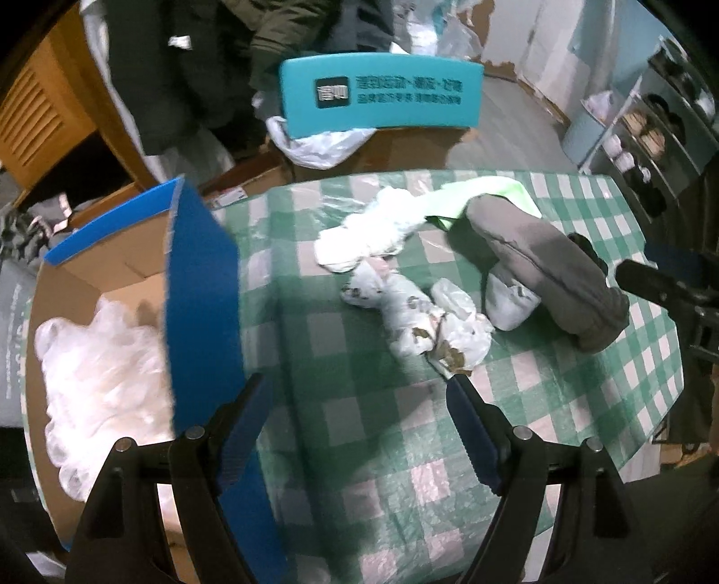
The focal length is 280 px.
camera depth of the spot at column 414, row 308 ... 194 mm
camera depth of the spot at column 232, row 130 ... 590 mm
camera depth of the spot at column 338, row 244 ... 216 mm
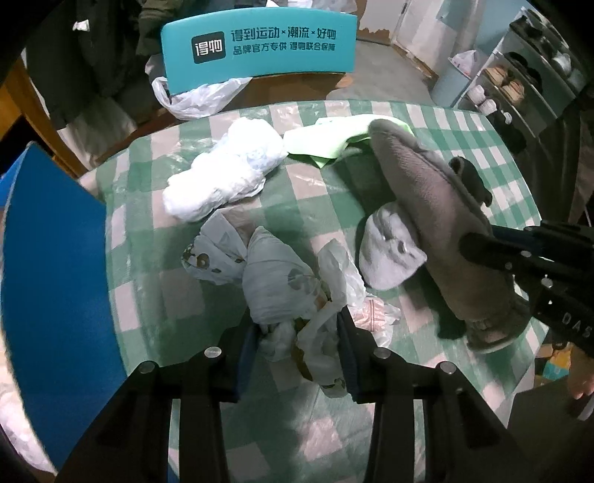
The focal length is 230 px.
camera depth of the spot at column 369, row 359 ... 74 mm
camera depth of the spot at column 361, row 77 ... 840 mm
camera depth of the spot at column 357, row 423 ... 138 mm
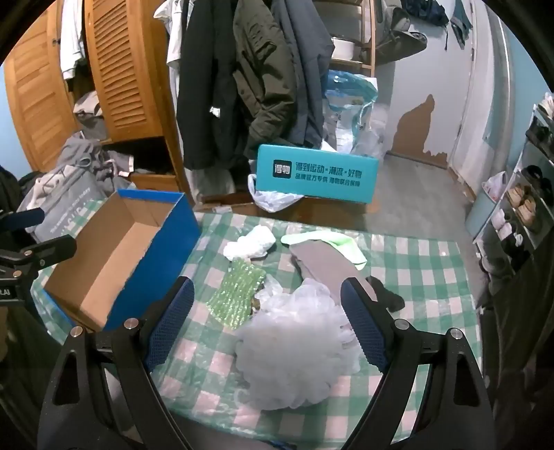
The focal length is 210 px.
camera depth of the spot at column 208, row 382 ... 239 mm
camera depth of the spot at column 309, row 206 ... 648 mm
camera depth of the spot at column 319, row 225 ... 705 mm
